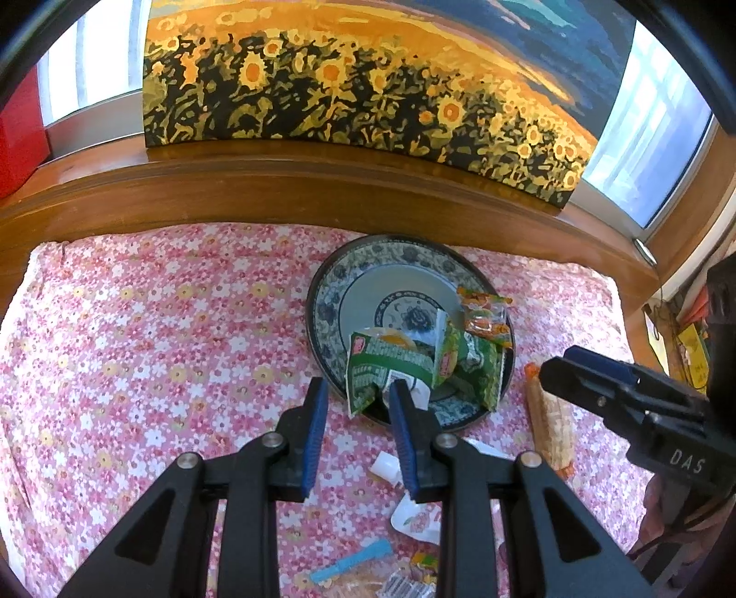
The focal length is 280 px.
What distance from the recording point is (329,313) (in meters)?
0.208

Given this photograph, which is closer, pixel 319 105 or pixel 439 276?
pixel 319 105

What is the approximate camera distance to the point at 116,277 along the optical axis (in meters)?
0.177

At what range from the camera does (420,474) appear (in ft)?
0.221

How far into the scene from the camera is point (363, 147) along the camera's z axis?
0.221 meters

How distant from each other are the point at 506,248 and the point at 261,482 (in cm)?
31.9

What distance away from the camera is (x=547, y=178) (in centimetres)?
25.4

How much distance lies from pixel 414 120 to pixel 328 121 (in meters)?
0.075

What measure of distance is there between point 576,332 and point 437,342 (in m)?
0.242

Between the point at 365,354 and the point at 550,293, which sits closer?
the point at 365,354

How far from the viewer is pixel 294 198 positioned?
0.210m

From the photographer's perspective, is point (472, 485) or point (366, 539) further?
point (366, 539)

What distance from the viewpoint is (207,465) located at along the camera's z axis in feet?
0.221

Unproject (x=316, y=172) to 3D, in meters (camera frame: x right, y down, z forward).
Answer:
(-0.031, -0.110, 0.198)

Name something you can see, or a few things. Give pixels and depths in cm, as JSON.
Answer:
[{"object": "pink floral cloth", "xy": [138, 345], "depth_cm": 16.0}, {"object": "blue-and-white patterned plate", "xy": [390, 249], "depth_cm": 25.1}, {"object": "orange packet", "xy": [487, 313], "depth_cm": 21.4}, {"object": "wooden ledge", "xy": [322, 193], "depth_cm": 21.1}, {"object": "sunflower painting", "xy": [368, 92], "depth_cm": 17.9}, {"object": "green pea packet", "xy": [478, 368], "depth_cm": 17.7}]

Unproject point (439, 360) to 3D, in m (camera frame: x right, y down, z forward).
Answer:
(0.056, 0.032, 0.183)

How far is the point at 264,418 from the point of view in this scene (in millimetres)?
159

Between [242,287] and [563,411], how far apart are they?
28.5 centimetres
